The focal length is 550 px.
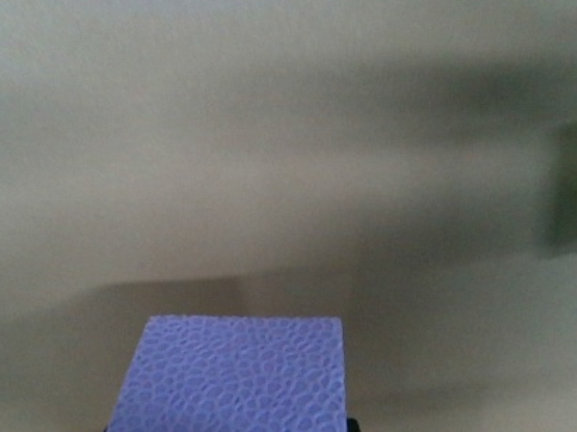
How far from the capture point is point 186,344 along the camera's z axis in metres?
0.153

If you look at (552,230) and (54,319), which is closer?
(54,319)

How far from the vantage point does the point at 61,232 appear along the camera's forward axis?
20.0 centimetres

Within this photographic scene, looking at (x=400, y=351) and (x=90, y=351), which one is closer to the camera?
(x=90, y=351)

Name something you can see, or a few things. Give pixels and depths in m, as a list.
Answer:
- purple block (225, 396): 0.135 m

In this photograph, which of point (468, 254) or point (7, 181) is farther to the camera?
point (468, 254)

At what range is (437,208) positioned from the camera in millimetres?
231

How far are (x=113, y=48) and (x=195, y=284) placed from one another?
0.303 ft

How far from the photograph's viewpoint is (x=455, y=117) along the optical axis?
220 millimetres

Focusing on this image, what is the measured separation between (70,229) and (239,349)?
0.090 m

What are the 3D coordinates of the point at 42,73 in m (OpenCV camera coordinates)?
(-0.083, -0.048, 0.183)

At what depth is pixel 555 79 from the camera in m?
0.225

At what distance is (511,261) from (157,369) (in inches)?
6.77

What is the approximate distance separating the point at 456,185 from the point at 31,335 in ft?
0.602

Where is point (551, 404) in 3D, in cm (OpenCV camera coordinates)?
(13.7, 9.9, 28.1)

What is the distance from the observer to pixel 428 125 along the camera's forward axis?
0.717 ft

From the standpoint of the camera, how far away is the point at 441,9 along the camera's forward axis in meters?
0.206

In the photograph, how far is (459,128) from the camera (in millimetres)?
222
